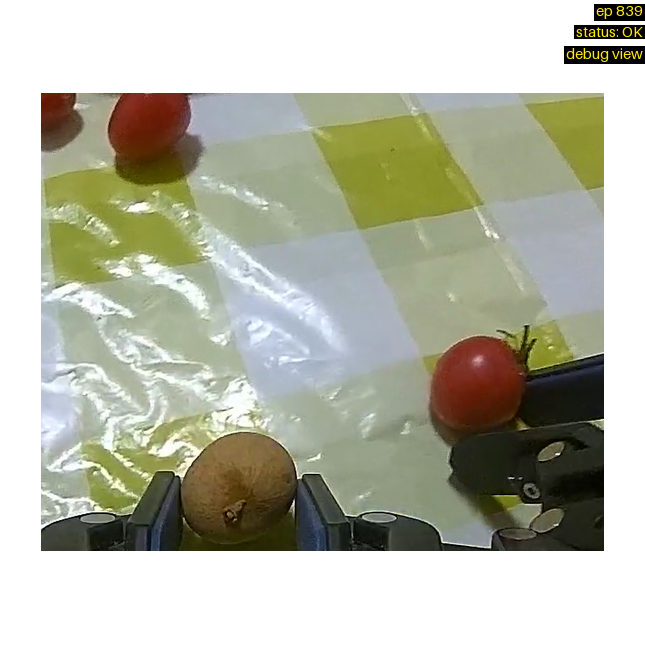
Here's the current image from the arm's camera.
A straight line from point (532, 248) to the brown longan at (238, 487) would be 0.157 m long.
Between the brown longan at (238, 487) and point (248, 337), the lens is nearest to the brown longan at (238, 487).
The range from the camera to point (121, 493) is 0.170 m.
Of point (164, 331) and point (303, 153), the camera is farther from point (303, 153).
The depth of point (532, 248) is 0.240 m.
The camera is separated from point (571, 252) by 0.242 m.
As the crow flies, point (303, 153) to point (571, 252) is 0.114 m.
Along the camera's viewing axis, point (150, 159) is 0.234 m out.
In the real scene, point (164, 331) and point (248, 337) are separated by 0.027 m, point to point.
